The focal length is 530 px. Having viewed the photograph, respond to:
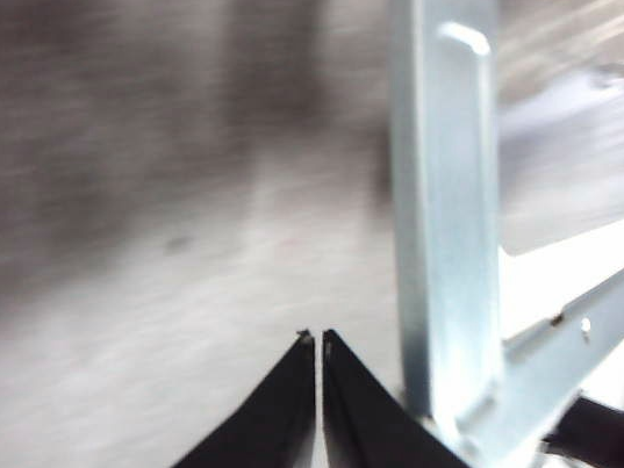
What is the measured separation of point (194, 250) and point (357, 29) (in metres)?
0.085

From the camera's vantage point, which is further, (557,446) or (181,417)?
(557,446)

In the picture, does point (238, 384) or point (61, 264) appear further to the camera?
point (238, 384)

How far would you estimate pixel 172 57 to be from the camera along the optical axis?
0.402 ft

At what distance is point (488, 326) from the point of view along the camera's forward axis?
0.520 feet

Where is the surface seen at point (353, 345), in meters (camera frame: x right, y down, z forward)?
(0.017, 0.046, 0.218)

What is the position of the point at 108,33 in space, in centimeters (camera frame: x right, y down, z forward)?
(-4.3, -4.3, 11.2)

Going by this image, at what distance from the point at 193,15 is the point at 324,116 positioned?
56 mm

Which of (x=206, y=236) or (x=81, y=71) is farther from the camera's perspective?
(x=206, y=236)

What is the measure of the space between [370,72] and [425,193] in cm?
6.8

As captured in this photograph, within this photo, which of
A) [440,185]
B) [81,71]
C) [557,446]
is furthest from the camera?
[557,446]

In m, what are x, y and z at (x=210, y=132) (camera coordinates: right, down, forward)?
(-0.026, -0.026, 0.136)

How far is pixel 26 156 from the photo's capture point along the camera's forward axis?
0.109 metres

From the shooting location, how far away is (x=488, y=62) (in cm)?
15.9

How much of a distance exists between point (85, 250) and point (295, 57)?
0.249ft

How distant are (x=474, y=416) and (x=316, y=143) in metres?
0.096

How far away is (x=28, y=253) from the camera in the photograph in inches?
4.52

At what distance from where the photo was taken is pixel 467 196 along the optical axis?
0.145 m

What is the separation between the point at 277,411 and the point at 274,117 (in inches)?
3.55

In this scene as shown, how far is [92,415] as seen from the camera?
0.454ft

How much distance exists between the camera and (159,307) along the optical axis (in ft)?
0.469

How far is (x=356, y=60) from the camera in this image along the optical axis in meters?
0.168

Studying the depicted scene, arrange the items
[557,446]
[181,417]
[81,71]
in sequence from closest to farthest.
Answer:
[81,71] → [181,417] → [557,446]
